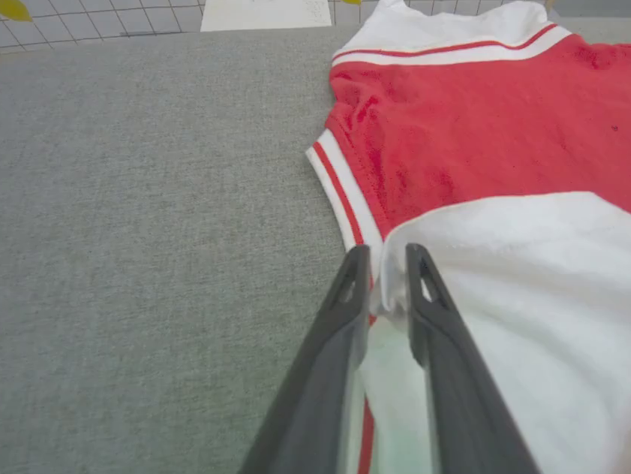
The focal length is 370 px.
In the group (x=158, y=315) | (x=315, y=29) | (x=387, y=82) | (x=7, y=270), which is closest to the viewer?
(x=158, y=315)

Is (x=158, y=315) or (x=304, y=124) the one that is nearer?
(x=158, y=315)

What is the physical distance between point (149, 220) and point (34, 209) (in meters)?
0.059

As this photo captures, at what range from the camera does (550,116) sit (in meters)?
0.176

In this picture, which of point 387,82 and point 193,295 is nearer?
point 193,295

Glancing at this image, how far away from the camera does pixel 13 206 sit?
0.187 metres

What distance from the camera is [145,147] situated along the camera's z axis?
0.639 feet

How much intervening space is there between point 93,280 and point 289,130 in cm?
10.8

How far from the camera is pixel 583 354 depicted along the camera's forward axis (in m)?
0.110

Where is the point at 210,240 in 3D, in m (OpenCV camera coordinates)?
(-0.043, 0.001, 0.160)

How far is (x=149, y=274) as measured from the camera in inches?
6.13

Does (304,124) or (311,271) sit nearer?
(311,271)

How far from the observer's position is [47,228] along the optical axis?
17.6 cm

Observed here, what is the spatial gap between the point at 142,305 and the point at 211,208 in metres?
0.047

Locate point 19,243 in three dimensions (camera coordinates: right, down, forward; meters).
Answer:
(-0.127, 0.003, 0.174)

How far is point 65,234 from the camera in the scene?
0.172 m

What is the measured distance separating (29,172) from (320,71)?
15.8 cm

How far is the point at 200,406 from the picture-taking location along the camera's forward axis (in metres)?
0.128

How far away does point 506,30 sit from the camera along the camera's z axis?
217mm

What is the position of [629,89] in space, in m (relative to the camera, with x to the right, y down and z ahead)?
(0.186, -0.089, 0.186)

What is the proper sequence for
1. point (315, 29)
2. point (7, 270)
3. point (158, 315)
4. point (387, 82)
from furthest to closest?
point (315, 29) > point (387, 82) > point (7, 270) > point (158, 315)

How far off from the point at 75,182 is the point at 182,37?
13.3 centimetres

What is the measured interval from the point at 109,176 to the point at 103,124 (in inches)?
1.64
